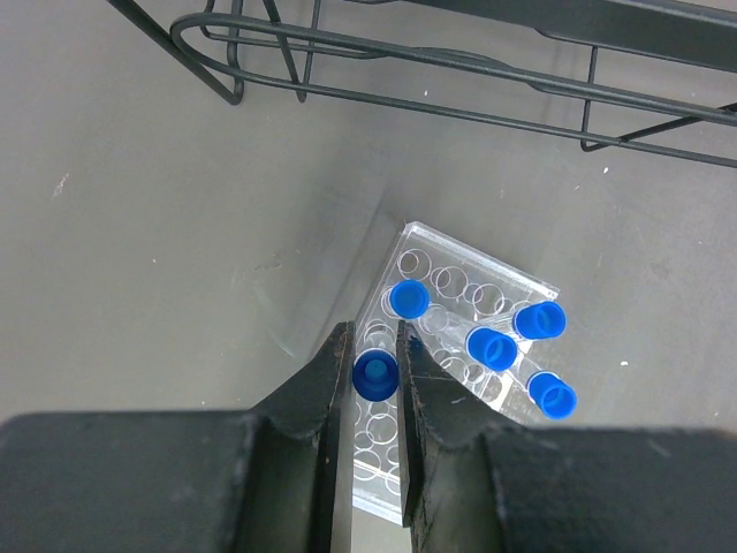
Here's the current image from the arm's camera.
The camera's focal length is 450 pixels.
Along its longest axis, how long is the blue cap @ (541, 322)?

18 millimetres end to end.

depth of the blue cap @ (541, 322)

The depth is 156 millimetres.

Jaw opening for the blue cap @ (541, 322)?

Roughly 12 millimetres.

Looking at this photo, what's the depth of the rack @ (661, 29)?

The camera is 86 millimetres from the rack @ (661, 29).

